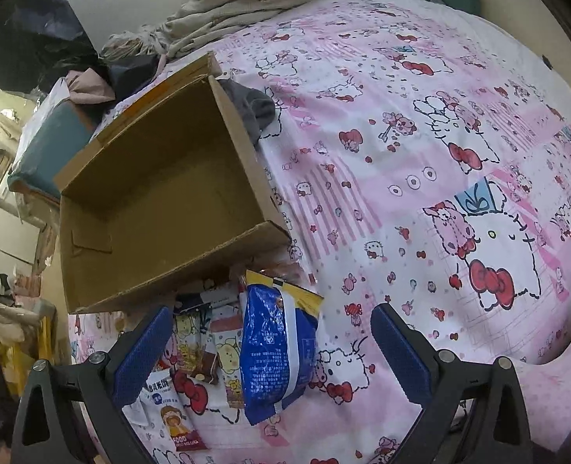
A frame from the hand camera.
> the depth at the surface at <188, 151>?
~30.5 centimetres
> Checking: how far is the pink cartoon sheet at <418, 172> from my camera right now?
~22.2 centimetres
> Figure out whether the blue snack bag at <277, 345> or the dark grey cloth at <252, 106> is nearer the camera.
The blue snack bag
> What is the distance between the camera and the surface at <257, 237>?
~18.4 centimetres
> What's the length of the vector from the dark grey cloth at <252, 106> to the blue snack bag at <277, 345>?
~30.7 centimetres
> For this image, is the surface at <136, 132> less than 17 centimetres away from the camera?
No
